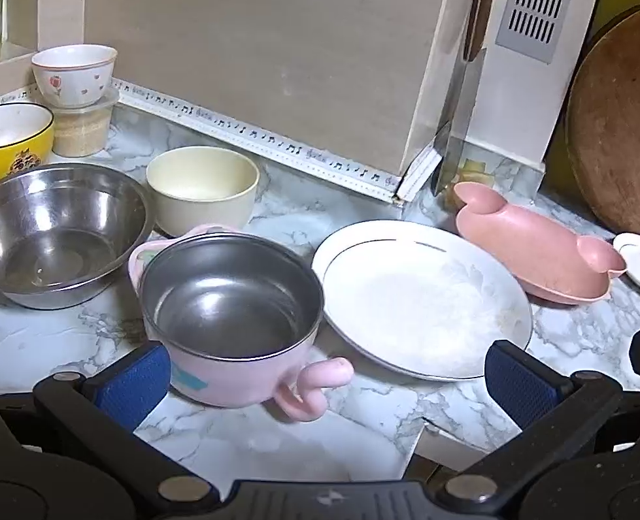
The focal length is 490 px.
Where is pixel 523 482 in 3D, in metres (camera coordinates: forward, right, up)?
(0.063, 0.030, -0.033)

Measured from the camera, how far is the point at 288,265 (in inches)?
14.25

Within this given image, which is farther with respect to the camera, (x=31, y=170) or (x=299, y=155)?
(x=299, y=155)

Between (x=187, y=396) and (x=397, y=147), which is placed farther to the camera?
(x=397, y=147)

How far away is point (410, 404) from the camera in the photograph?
360mm

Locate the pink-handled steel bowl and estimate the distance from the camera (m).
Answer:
(233, 315), 0.361 m

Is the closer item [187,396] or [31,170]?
[187,396]

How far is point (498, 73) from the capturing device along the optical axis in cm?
60.2

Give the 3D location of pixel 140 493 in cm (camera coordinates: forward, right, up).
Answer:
(6.2, -2.6, -3.4)

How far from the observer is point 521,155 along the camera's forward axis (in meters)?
0.647

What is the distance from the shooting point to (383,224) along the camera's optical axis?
1.601 ft

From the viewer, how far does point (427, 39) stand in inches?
15.76

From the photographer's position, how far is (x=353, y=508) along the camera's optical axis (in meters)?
0.059

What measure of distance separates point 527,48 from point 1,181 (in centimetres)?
64.2

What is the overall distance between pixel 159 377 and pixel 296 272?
0.757ft

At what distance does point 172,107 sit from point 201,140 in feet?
0.219

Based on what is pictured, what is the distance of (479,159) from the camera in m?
0.666

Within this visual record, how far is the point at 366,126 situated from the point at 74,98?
0.343 m
